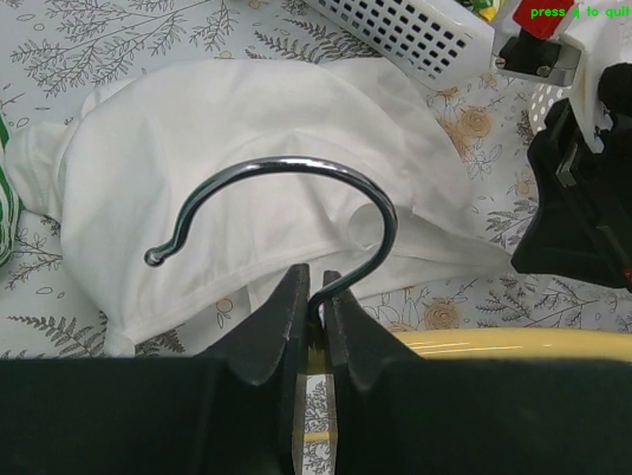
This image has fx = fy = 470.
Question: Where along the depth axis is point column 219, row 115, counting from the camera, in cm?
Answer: 30.8 cm

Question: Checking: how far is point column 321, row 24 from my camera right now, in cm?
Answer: 37.6 cm

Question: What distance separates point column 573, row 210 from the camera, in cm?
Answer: 23.4 cm

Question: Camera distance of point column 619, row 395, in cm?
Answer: 3.1 cm

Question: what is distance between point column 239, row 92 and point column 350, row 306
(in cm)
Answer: 24.2 cm

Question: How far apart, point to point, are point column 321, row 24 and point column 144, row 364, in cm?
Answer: 39.1 cm

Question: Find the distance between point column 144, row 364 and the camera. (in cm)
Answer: 3.3 cm

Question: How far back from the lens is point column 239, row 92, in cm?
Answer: 31.2 cm

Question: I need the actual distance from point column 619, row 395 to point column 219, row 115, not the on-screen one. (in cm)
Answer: 30.5 cm

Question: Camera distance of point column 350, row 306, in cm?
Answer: 10.8 cm

